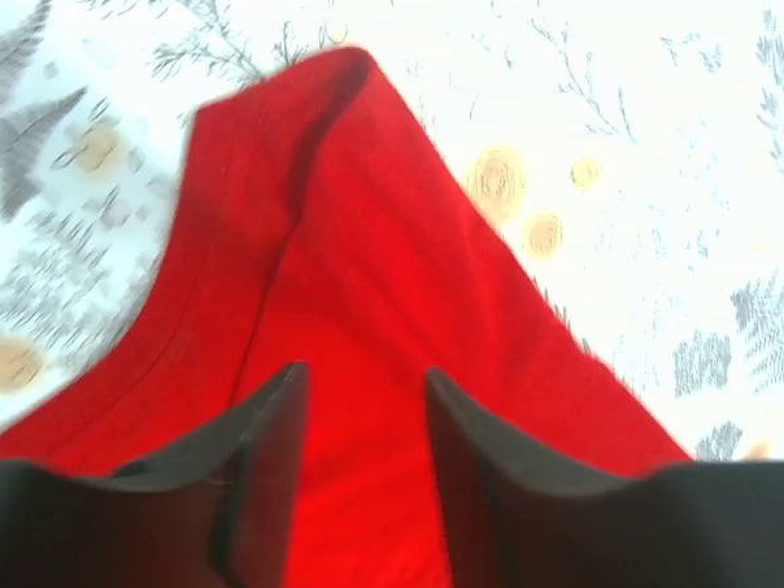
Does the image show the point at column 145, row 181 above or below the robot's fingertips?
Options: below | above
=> above
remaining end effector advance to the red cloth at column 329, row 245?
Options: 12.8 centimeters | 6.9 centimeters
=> 6.9 centimeters
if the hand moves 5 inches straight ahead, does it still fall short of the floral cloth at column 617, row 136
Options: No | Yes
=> Yes
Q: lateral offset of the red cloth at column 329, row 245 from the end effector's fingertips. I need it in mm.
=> 14 millimeters left
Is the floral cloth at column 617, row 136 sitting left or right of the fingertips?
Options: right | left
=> right
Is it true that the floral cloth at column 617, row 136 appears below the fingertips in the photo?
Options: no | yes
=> no
